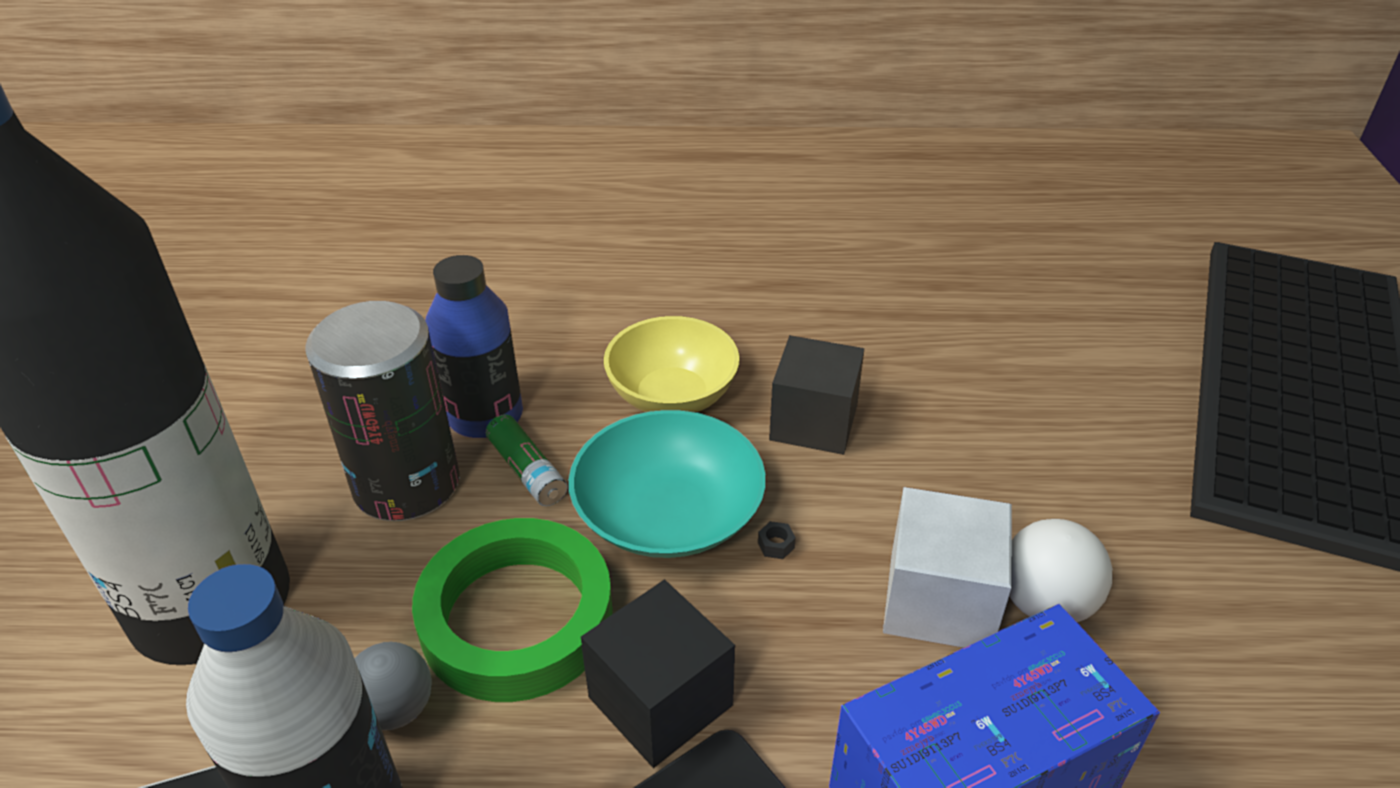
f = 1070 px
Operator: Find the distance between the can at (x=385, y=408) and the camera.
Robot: 58.3 cm
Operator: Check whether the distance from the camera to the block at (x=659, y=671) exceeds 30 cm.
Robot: Yes
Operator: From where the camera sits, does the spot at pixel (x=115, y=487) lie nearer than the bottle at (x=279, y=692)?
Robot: No
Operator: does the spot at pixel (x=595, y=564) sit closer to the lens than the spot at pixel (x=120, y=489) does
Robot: No
